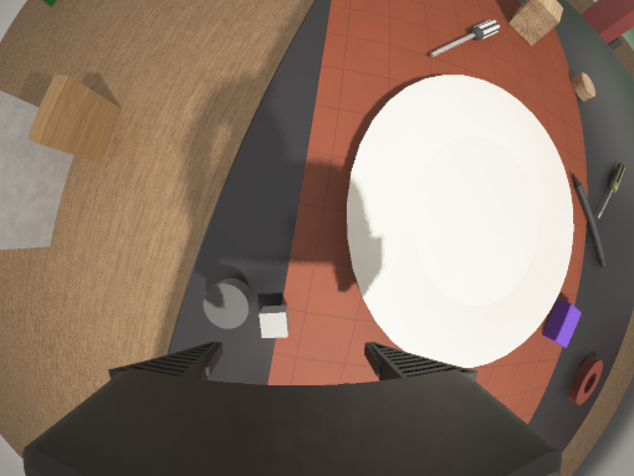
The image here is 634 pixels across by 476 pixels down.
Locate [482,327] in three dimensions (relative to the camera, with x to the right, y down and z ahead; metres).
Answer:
(0.143, 0.076, 0.192)

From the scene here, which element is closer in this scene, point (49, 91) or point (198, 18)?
point (49, 91)

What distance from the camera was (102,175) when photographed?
1047 mm

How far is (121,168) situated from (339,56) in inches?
52.23

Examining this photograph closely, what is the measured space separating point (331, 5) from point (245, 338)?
0.305 meters

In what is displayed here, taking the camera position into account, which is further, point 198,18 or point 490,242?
point 198,18

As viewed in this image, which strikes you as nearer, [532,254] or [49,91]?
[532,254]

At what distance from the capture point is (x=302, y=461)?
0.134ft

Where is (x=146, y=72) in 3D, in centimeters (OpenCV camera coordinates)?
(-89.4, -89.1, 103.7)

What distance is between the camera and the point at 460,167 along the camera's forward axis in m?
0.192

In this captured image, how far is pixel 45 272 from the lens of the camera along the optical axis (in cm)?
104.1

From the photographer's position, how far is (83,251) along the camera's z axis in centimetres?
105.5

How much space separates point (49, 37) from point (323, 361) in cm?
294.6

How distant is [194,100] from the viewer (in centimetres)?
106.0

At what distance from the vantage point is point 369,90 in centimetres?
19.1

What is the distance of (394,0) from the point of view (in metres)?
0.189

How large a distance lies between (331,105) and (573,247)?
0.302m
